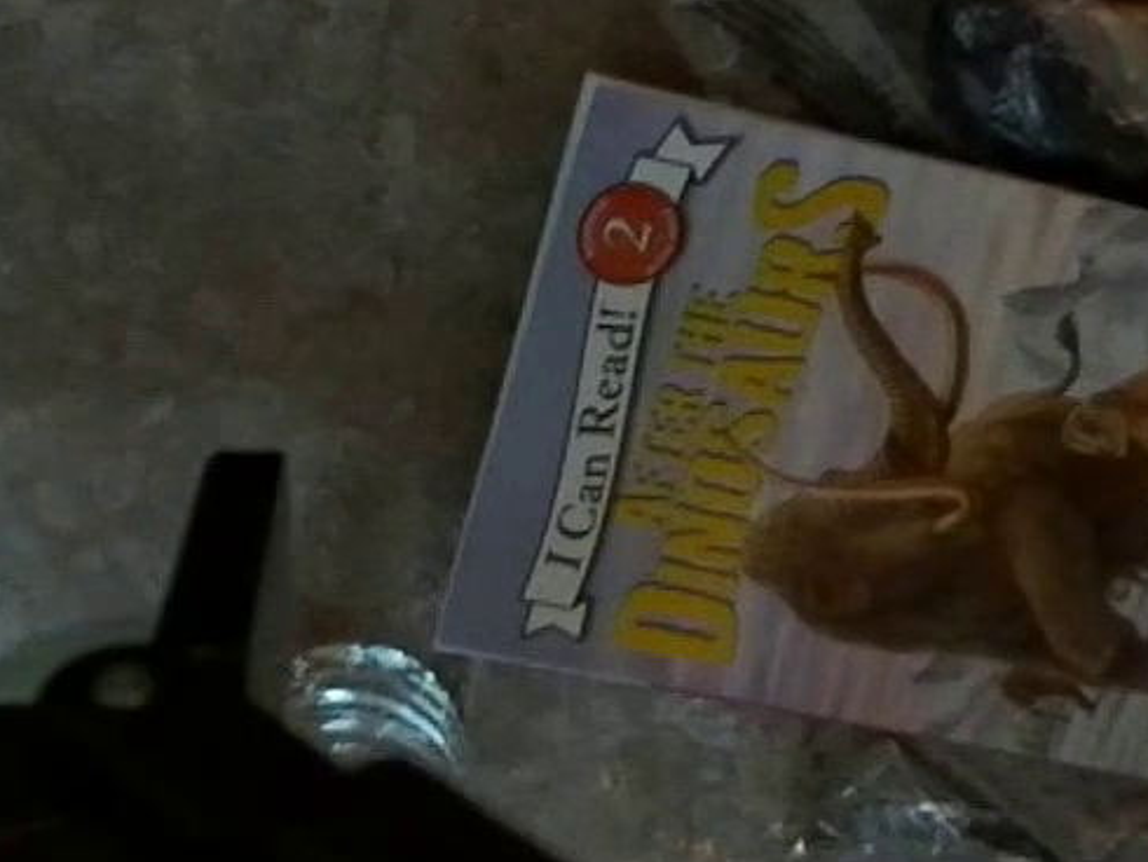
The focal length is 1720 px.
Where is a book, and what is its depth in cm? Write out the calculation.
Pixel: (889, 387)
Endpoints: (879, 727), (1012, 179)
Size in the image = √((1012 - 879)² + (727 - 179)²) = 564 px
Actual size ≈ 15.3 cm
Depth = focal length × actual size / size in the image = 1720 × 15.3 / 564 = 46.7 cm
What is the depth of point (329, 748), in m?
0.468
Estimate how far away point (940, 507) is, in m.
0.446
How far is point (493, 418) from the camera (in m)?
0.468
